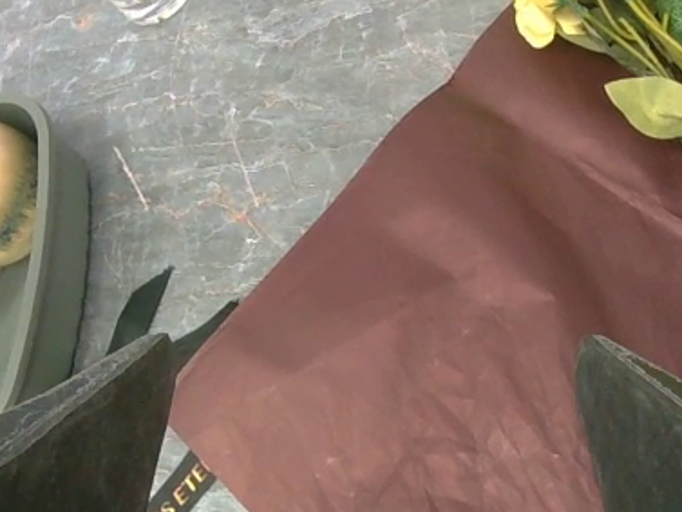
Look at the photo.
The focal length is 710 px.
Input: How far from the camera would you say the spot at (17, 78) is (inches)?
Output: 23.9 inches
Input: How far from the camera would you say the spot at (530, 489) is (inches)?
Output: 13.2 inches
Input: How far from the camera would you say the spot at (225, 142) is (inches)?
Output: 19.3 inches
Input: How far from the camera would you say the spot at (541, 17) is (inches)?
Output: 15.1 inches
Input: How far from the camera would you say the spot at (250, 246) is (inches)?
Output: 17.9 inches
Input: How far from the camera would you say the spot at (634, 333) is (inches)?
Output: 13.3 inches
